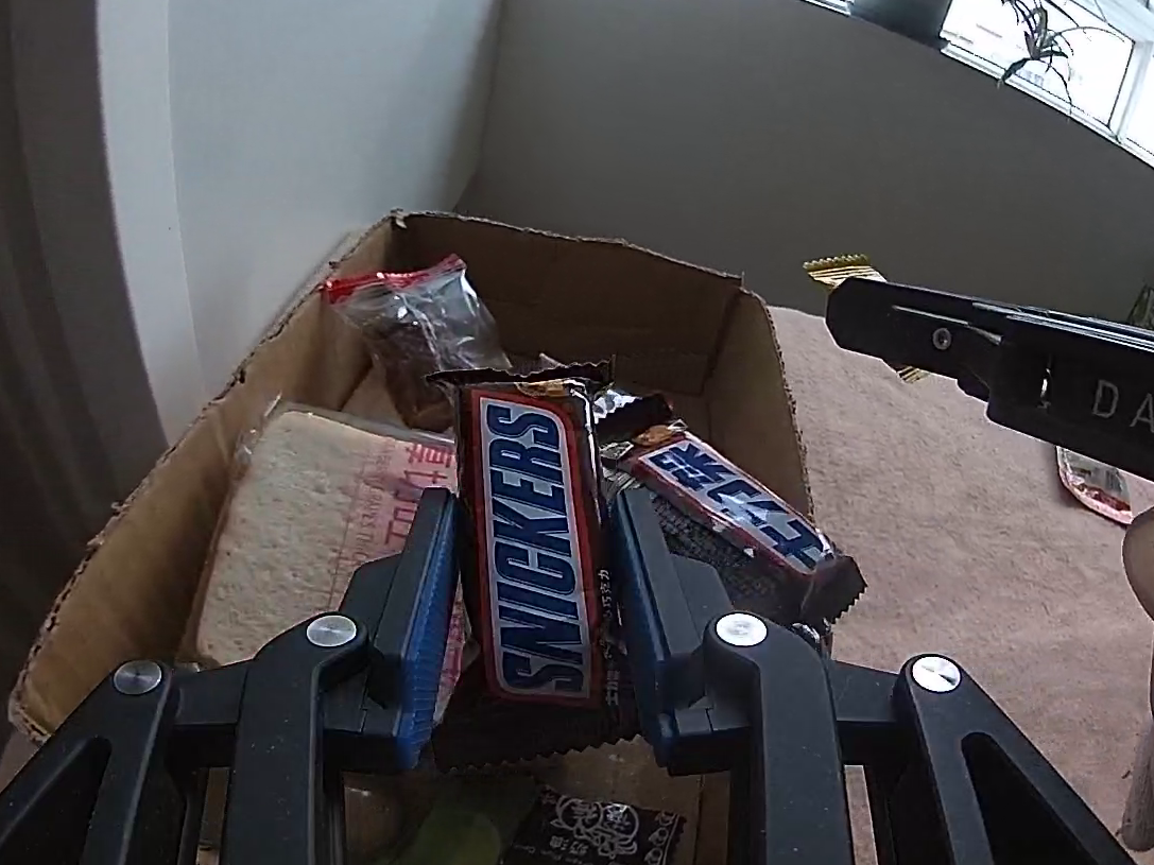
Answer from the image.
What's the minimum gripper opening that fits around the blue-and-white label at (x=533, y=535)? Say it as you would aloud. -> two centimetres
